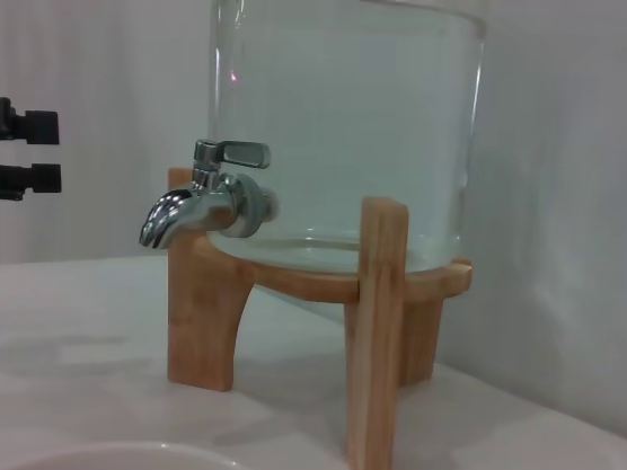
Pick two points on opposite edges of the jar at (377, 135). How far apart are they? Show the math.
Real size ≈ 13.7 cm
Edge pixels: (212, 135), (469, 136)
Size in the image = √((469 − 212)² + (136 − 135)²) = 257 px
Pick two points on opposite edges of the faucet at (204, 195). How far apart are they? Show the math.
Real size ≈ 4.4 cm
Edge pixels: (198, 141), (209, 231)
Size in the image = √((209 − 198)² + (231 − 141)²) = 91 px
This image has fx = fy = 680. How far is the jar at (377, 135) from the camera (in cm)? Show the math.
Distance from the camera = focal length × real size / size in the image = 680 × 13.7 / 257 = 36.2 cm
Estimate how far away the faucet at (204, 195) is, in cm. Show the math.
Distance from the camera = focal length × real size / size in the image = 680 × 4.4 / 91 = 32.9 cm
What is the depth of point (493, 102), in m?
0.48
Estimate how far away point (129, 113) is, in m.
0.91
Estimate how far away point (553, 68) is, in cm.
44.6
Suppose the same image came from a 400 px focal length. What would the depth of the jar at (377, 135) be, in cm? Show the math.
Distance from the camera = focal length × real size / size in the image = 400 × 13.7 / 257 = 21.3 cm
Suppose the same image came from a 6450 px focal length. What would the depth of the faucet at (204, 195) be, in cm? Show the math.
Distance from the camera = focal length × real size / size in the image = 6450 × 4.4 / 91 = 311.9 cm
